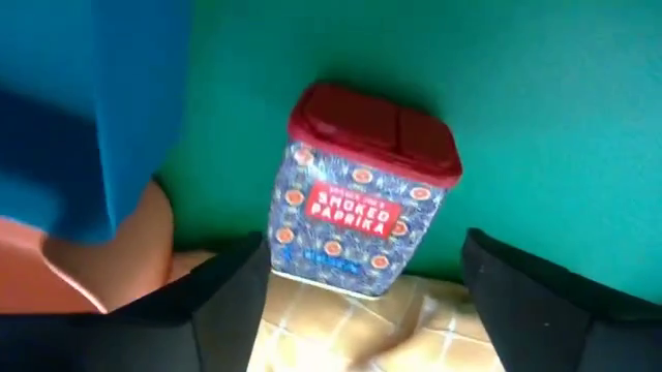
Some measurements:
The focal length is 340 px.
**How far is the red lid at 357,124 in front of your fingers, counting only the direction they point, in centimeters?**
approx. 2.4 centimeters

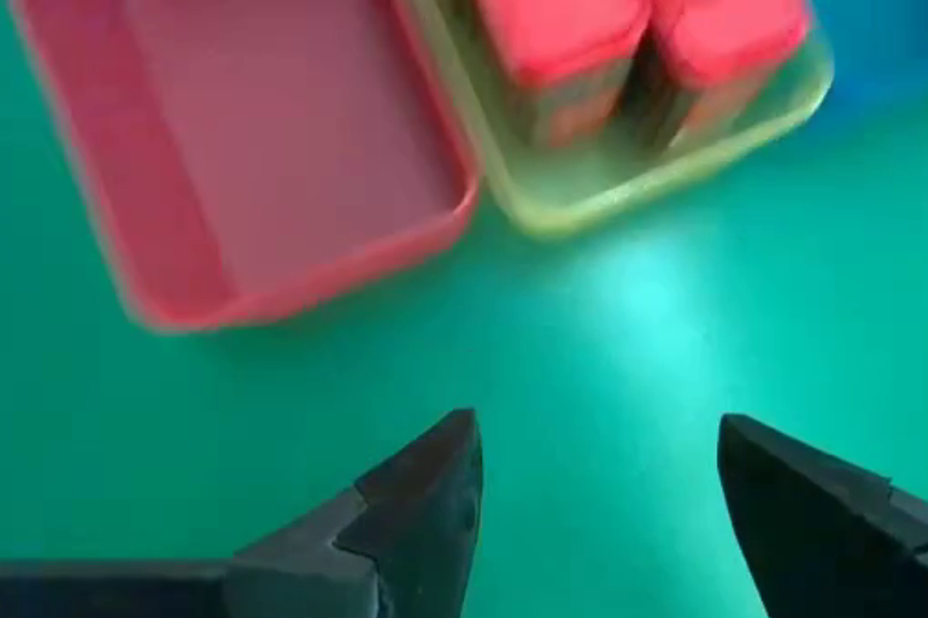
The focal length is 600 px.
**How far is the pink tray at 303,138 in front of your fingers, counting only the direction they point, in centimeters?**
approx. 19.2 centimeters

